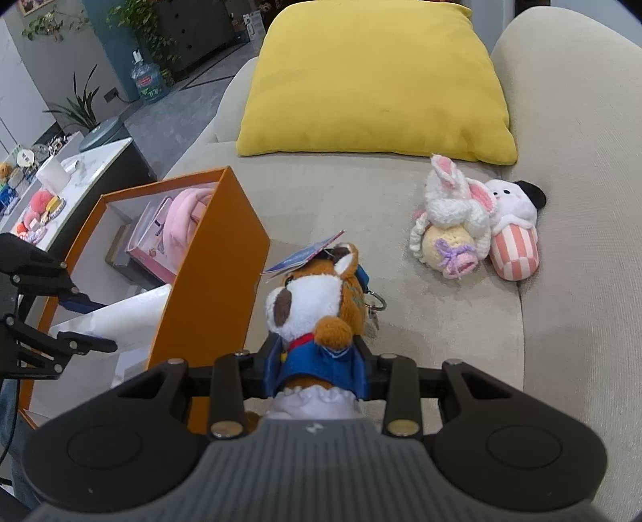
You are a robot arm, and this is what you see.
[request] Check if the striped plush at (518, 225) is closer to camera than the blue jacket at (311, 365).
[reply] No.
[request] Check if the spot at pixel (312, 128) is closer to camera than the orange box at (213, 281).
[reply] No.
[request] Check if the bunny plush at (450, 217) is closer to camera than the yellow cushion at (373, 80).
[reply] Yes.
[request] Check if the spot at pixel (279, 173) is closer to camera than the spot at pixel (155, 166).
[reply] Yes.
[request] Check if the spot at pixel (170, 152) is closer to camera than the spot at pixel (315, 62).
[reply] No.
[request] Between the blue jacket at (311, 365) and the bunny plush at (450, 217), how far is it?
[reply] ~7.7 inches.
[request] Along the viewing direction, how far away is the spot at pixel (448, 292)?
[reply] ~11.2 inches.
[request] What is the direct line distance between the yellow cushion at (373, 80) and the orange box at (213, 281)?
[reply] ~13.7 inches.
